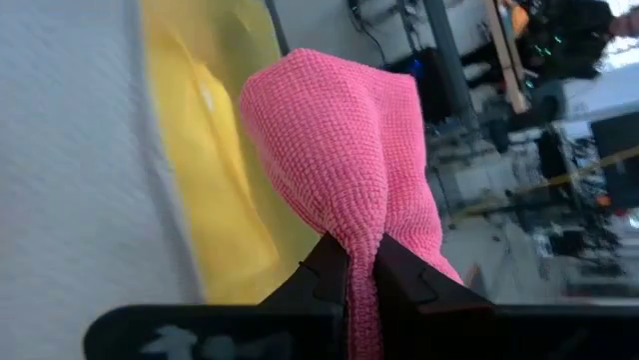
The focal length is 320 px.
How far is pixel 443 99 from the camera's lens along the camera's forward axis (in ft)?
6.717

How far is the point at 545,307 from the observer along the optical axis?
0.115ft

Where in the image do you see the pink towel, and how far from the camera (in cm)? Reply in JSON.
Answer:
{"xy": [351, 229], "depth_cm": 8.7}

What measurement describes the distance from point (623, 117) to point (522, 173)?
797 millimetres

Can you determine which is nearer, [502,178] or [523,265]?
[502,178]

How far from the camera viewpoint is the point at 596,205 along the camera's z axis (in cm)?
201.7

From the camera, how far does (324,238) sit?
9.2 cm

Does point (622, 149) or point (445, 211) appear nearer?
point (622, 149)

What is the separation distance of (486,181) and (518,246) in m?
1.547

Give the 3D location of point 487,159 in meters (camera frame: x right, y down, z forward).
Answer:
(1.443, -0.188, 2.786)

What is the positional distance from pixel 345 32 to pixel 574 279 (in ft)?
13.131

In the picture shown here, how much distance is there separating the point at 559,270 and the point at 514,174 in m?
2.214

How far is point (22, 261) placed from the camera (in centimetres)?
14.5

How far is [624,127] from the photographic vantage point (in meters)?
1.927

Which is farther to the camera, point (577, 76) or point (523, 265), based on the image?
point (523, 265)

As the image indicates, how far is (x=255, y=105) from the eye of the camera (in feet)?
0.360

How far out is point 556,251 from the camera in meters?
3.929

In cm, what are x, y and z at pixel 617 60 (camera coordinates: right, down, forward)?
(214.0, -87.0, 231.3)
